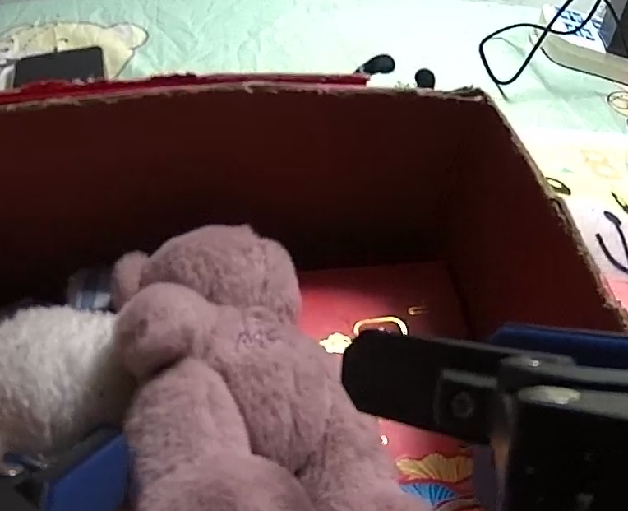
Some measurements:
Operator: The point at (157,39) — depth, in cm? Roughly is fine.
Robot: Approx. 49 cm.
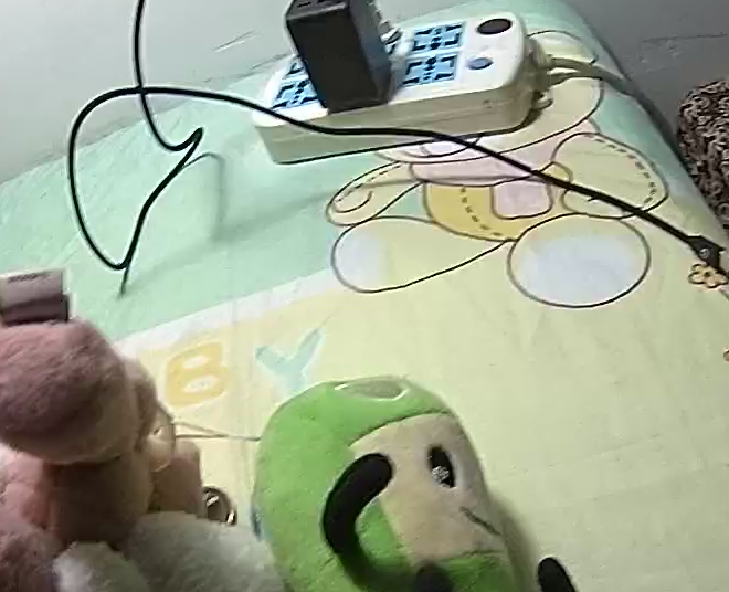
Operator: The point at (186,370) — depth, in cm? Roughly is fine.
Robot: Approx. 40 cm.
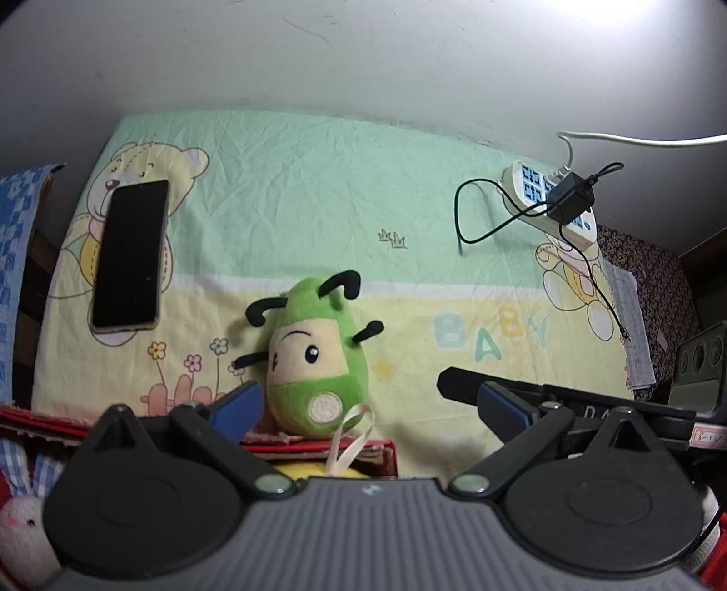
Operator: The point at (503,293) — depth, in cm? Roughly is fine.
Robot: Approx. 38 cm.
